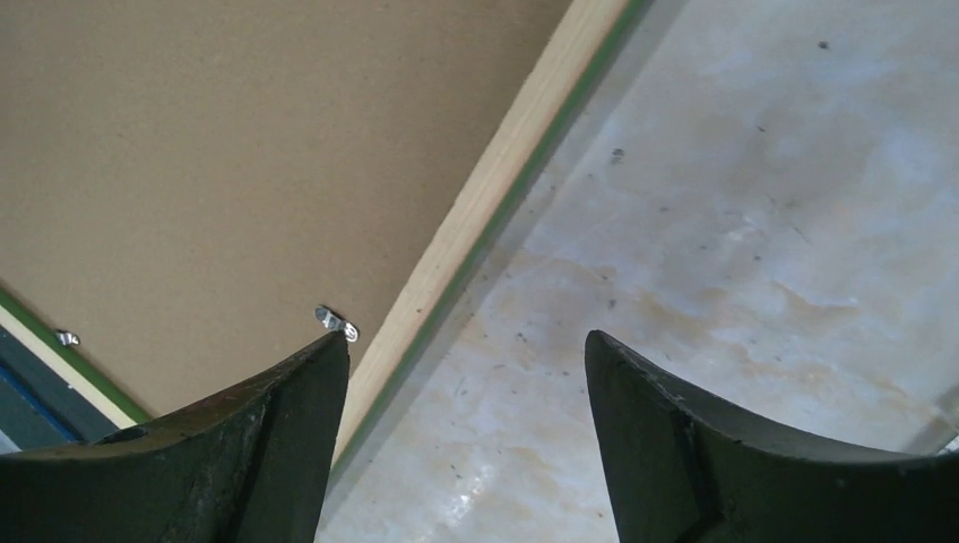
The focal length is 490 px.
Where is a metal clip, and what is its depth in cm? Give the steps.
Position in the image: (334, 317)
Edges: (316, 310), (357, 338)
Span in the image = √((357 − 316)² + (338 − 310)²) = 50 px
Actual span ≈ 2.3 cm
Depth = focal length × actual span ÷ span in the image = 490 × 2.3 ÷ 50 = 22.5 cm
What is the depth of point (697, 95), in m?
0.162
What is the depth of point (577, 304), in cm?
19.7
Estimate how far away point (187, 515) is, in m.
0.065
